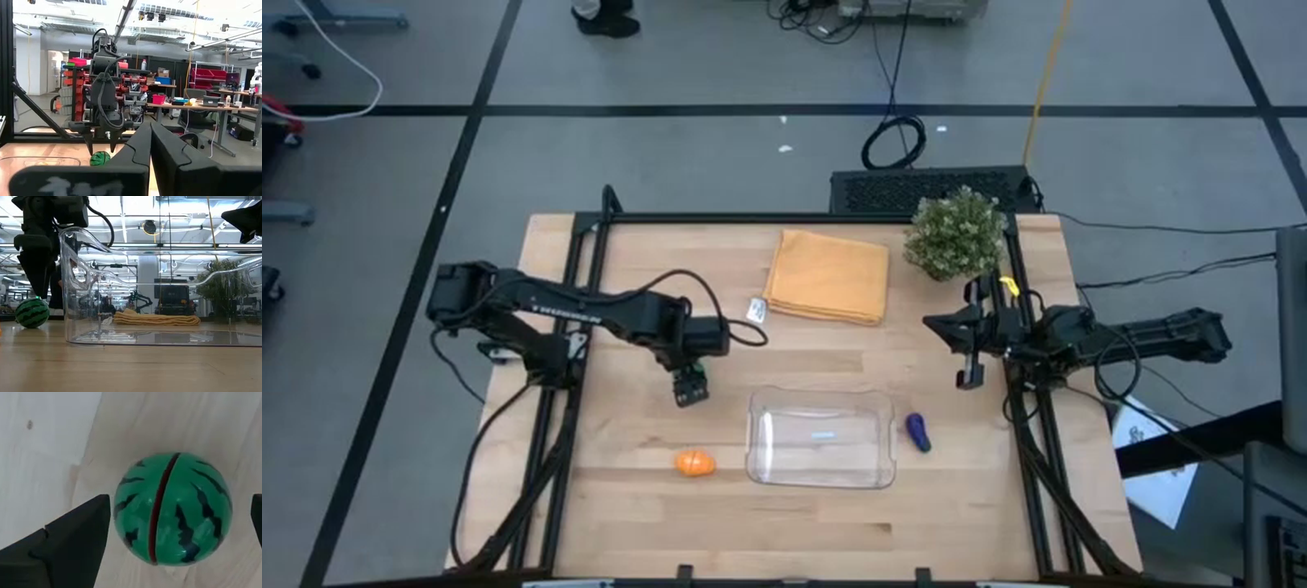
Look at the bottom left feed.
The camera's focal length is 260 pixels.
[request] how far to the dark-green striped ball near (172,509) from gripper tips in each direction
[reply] left 0.004 metres, then down 0.004 metres, then forward 0.007 metres
